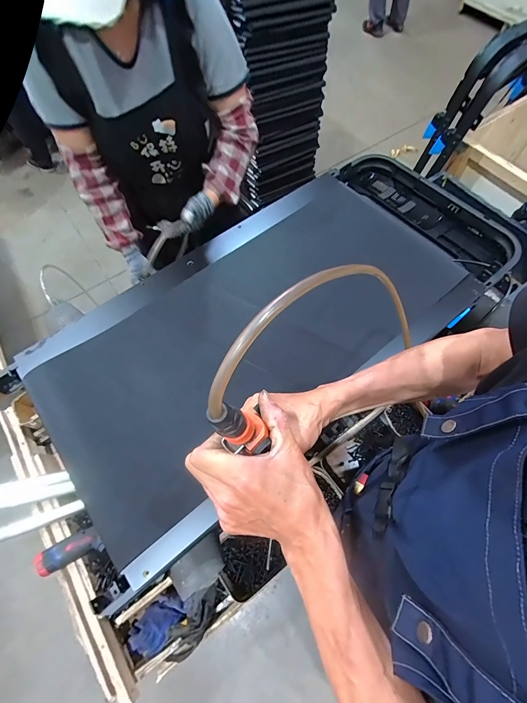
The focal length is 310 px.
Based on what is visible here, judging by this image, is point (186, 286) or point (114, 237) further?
point (114, 237)

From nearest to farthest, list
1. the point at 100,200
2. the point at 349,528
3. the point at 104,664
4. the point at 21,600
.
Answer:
1. the point at 349,528
2. the point at 104,664
3. the point at 100,200
4. the point at 21,600

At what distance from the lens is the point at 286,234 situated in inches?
31.79

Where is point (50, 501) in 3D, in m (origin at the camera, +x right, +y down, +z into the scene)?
(-0.526, 0.382, 0.786)

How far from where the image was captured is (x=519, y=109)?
3.575 ft

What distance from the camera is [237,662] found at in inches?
40.00

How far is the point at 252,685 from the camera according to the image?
0.992 metres

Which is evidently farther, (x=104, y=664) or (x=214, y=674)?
(x=214, y=674)

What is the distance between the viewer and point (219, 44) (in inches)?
27.01

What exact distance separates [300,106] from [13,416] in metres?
1.658

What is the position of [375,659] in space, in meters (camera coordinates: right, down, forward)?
(0.095, 0.258, 0.235)

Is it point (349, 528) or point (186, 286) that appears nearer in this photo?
point (349, 528)

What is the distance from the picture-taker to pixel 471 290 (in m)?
0.633

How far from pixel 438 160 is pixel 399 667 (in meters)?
1.321

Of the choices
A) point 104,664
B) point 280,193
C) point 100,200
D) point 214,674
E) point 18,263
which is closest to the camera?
point 104,664

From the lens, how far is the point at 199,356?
686 mm

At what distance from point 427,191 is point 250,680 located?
1628 millimetres

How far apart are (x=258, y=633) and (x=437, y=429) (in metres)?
1.225

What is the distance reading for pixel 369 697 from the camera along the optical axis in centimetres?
22.6

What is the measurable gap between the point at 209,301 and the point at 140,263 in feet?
1.055

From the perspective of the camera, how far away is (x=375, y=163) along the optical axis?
0.855 meters

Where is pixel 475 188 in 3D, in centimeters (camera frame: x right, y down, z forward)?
(71.5, -53.7, 102.4)

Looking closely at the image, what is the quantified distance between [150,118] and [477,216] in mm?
790
